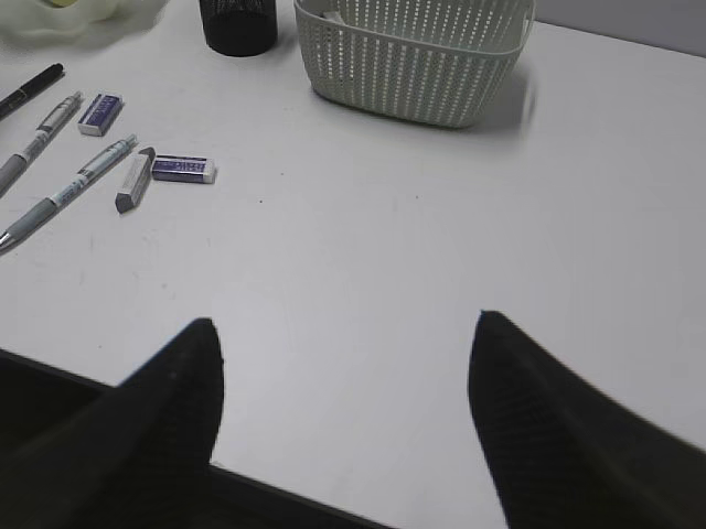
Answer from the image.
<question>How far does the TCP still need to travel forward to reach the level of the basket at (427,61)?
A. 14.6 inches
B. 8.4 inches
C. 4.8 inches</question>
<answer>A. 14.6 inches</answer>
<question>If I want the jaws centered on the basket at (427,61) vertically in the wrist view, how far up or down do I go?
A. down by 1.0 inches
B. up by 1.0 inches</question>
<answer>B. up by 1.0 inches</answer>
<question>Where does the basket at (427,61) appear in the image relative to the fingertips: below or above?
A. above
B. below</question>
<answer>A. above</answer>
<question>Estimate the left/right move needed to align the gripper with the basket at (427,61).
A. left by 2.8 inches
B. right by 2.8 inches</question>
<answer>B. right by 2.8 inches</answer>
